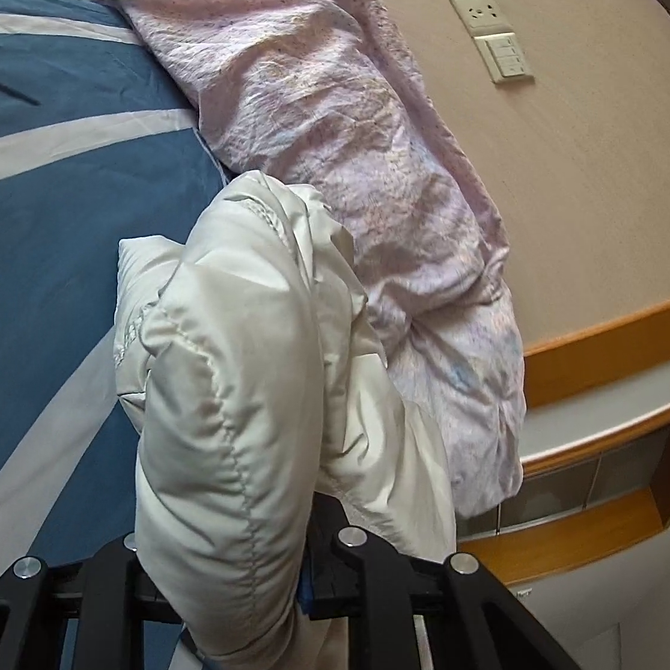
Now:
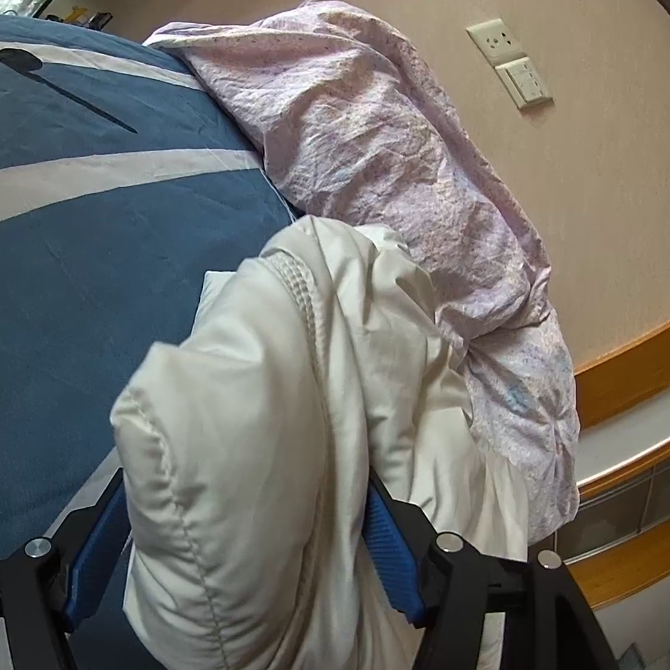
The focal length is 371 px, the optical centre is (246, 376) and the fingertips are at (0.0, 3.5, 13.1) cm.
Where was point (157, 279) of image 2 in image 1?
[35, 285]
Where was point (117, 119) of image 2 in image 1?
[18, 92]
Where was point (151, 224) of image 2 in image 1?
[36, 219]
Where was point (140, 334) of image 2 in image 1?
[10, 362]
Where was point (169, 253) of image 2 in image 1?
[54, 251]
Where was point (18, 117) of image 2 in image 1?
out of view
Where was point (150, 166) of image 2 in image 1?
[48, 144]
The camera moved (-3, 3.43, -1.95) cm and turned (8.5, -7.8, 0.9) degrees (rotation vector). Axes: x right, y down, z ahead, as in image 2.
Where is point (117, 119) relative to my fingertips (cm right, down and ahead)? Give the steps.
Same point in image 1: (18, 92)
Lens distortion: too large to triangulate
Depth by eye ≈ 20.4 cm
Right of the camera ≈ -9.1 cm
Down from the camera ≈ -18.2 cm
From the fingertips = (right, down, depth) − fingertips = (-9.1, -18.2, 20.4) − (0.0, 3.5, 13.1) = (-9.1, -21.7, 7.3) cm
Would closing now pinch that exact spot? no
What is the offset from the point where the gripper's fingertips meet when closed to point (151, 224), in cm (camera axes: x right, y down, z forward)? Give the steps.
Same point in image 1: (36, 219)
Lens distortion: too large to triangulate
Depth by eye ≈ 19.9 cm
Right of the camera ≈ -5.6 cm
Down from the camera ≈ -8.9 cm
From the fingertips = (right, down, depth) − fingertips = (-5.6, -8.9, 19.9) − (0.0, 3.5, 13.1) = (-5.6, -12.4, 6.8) cm
Would closing now pinch that exact spot? no
